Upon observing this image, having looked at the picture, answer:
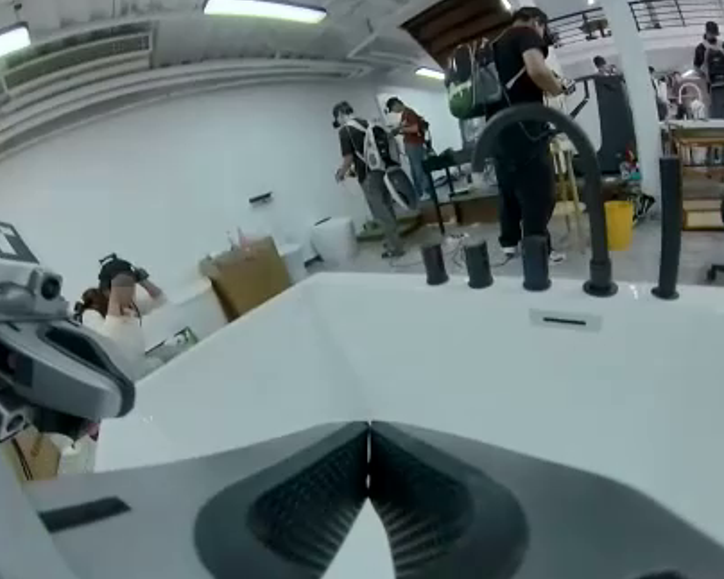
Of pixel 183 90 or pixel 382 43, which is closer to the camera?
pixel 183 90

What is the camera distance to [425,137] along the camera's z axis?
10.824 ft

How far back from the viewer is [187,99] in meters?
2.233

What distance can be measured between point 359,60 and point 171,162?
107.21 inches

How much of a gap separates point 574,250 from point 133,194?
3.677 m

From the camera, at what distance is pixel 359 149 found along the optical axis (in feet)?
7.641

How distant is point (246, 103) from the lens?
264.2 cm

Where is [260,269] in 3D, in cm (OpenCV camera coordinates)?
(-86.2, -16.8, 223.1)

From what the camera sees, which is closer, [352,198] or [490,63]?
[490,63]

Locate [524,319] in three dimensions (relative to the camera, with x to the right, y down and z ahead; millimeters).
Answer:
(243, 46, 370)

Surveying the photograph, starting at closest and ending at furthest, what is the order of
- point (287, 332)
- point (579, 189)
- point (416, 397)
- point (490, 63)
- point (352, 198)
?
point (416, 397) → point (287, 332) → point (490, 63) → point (579, 189) → point (352, 198)

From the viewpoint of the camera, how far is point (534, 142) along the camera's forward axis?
1129 millimetres

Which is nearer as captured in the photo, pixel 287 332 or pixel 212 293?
pixel 287 332

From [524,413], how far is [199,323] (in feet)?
7.244

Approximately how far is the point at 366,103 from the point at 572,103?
2.854 meters

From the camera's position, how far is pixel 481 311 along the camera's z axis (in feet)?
1.363

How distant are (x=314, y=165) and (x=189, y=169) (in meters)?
1.514

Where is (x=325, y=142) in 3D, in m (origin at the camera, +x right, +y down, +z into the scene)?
(-0.493, -1.958, 3.343)

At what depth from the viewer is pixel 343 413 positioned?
2.596 ft

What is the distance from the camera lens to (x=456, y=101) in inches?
45.79

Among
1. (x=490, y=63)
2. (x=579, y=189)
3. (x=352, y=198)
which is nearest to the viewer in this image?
(x=490, y=63)

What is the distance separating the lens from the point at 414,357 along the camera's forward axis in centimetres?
57.0

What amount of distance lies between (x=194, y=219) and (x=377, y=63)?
10.621 feet
